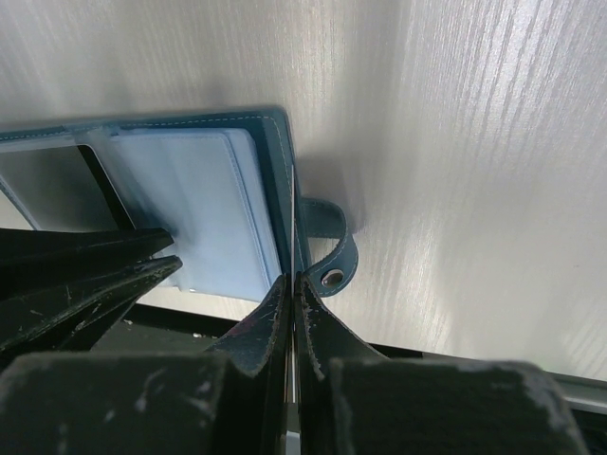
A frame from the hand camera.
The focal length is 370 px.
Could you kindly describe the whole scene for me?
A blue wallet or card holder with clear plastic pockets and a small snap strap lies on a pale, wood-grained surface. Black gripper fingers reach in from the left and from the bottom of the view. The right side of the surface is empty, and a darker area shows beyond its lower edge.
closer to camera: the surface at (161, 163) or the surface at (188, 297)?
The surface at (161, 163).
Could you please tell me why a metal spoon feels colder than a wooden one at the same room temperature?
Metal conducts heat away from your hand faster than wood does.
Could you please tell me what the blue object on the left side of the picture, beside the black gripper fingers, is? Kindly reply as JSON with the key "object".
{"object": "wallet or card holder"}
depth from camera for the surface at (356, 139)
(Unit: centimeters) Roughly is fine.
14cm.
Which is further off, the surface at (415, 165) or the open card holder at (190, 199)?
The open card holder at (190, 199).
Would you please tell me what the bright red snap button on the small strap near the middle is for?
The snap is dark metallic, not red.
